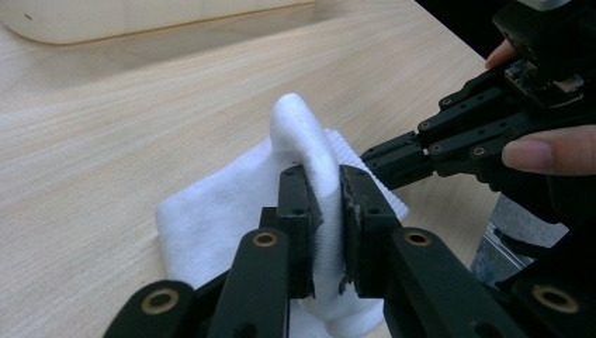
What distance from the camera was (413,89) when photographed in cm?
31.3

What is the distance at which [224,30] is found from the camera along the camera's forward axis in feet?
0.81

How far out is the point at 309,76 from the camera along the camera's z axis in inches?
10.10

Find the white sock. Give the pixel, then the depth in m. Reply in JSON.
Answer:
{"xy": [232, 217], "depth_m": 0.128}

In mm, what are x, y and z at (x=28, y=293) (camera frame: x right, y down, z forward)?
(-103, 47, 115)

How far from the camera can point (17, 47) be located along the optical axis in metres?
0.17

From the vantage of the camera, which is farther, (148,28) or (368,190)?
(148,28)

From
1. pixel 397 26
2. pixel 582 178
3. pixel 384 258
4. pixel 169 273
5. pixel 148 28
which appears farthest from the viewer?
pixel 397 26

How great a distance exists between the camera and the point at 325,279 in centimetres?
8.8

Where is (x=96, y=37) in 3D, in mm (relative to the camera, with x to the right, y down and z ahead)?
(-123, -80, 184)

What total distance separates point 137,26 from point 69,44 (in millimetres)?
40

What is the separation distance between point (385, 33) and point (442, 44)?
0.10m

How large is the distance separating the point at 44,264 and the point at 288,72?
19.7 cm

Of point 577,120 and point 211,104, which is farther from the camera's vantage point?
point 211,104

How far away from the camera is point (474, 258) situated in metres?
0.22

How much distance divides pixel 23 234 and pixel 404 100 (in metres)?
0.29

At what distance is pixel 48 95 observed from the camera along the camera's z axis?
0.16 m

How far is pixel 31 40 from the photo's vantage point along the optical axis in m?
0.17
